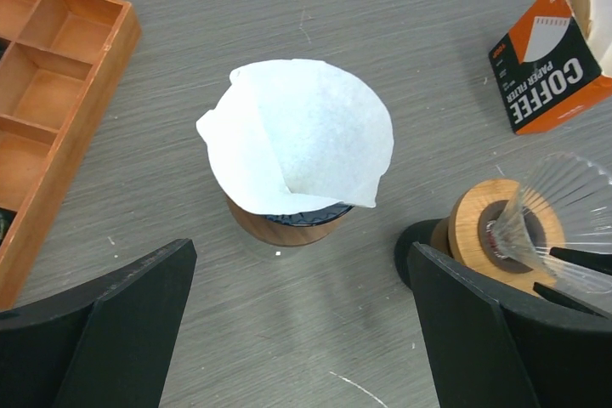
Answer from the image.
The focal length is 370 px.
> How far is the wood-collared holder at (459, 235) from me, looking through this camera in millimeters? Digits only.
291
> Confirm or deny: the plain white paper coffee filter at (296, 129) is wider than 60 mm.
Yes.
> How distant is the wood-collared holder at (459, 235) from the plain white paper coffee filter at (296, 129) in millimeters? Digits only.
154
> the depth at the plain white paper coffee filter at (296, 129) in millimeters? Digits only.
255
